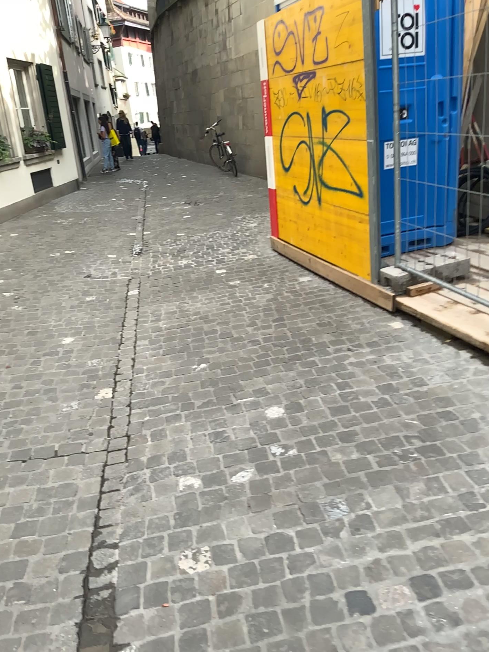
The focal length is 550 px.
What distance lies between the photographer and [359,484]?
223 centimetres

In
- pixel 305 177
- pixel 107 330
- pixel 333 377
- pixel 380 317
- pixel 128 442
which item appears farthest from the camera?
pixel 305 177

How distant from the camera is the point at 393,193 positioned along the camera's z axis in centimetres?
464

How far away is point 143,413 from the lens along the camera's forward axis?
9.68 feet

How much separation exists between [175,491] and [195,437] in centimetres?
41

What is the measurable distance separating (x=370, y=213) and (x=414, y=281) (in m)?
0.57

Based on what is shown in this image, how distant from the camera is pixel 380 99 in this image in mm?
4293

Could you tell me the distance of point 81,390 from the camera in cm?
324

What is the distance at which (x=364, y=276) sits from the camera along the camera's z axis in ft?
13.5

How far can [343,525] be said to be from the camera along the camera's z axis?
2028 millimetres

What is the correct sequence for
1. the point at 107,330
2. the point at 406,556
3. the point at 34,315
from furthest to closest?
the point at 34,315 > the point at 107,330 > the point at 406,556

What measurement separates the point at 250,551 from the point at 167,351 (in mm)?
1885

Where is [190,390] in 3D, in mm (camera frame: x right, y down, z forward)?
(-305, 366, 3145)

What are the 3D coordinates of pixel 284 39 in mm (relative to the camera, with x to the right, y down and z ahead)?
(342, -2459, 4714)

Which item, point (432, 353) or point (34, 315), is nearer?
point (432, 353)

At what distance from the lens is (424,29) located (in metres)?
4.24

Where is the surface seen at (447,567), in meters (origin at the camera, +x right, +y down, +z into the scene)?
(0.66, 0.78, 1.81)

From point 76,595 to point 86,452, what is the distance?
858 millimetres

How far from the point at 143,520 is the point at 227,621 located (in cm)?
60

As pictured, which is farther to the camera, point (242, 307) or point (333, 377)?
point (242, 307)

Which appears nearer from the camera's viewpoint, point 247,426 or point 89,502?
point 89,502

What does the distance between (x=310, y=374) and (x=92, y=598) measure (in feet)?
5.53

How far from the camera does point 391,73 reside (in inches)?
166
